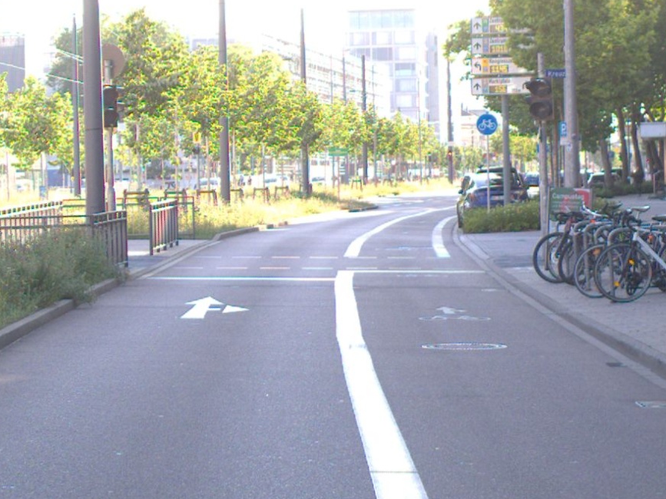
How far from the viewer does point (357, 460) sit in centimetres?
1471

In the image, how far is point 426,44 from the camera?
7419cm

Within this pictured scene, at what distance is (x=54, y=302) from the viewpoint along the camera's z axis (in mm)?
27659

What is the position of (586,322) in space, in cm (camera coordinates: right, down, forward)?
(266, 76, 2770)

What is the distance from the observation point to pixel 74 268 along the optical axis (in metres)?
29.1

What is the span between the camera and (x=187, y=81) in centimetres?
6147

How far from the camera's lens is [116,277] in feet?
116

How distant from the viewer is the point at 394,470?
14.1 meters

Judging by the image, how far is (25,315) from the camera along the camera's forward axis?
82.6 ft

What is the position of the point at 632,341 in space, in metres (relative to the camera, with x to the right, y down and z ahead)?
(2.78, 0.85, 24.50)

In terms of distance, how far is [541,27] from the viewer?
243 ft
